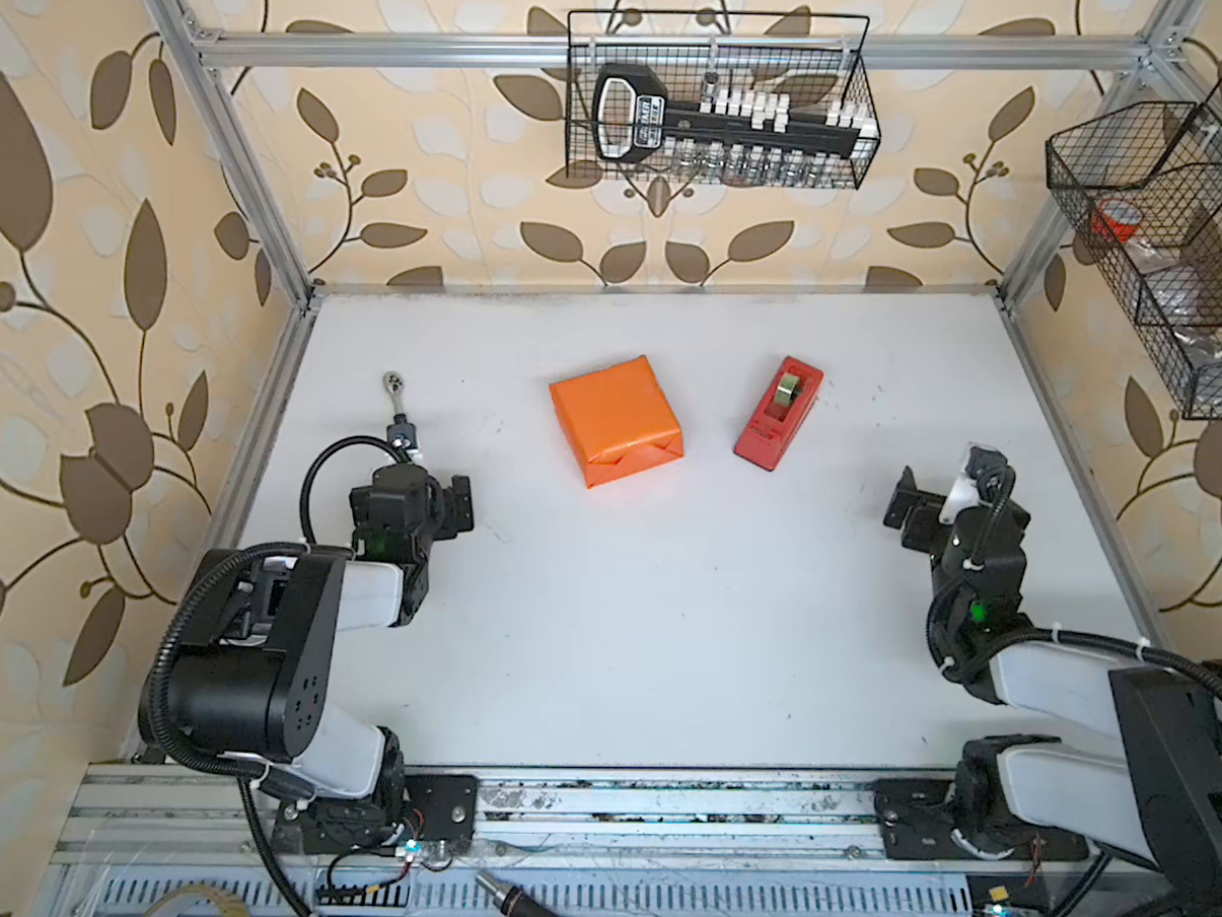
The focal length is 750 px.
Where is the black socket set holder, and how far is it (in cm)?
(632, 114), 85.2 cm
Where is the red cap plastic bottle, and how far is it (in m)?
(1178, 285), 0.803 m
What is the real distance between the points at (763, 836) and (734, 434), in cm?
47.6
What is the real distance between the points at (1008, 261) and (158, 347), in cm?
124.1
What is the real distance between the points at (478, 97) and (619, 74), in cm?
26.5
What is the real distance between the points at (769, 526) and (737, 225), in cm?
46.4
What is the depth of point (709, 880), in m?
0.722
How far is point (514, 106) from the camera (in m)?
1.009
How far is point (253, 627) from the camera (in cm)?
51.8
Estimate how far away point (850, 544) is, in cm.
96.4
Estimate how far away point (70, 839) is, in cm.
75.2
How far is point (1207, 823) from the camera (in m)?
0.417
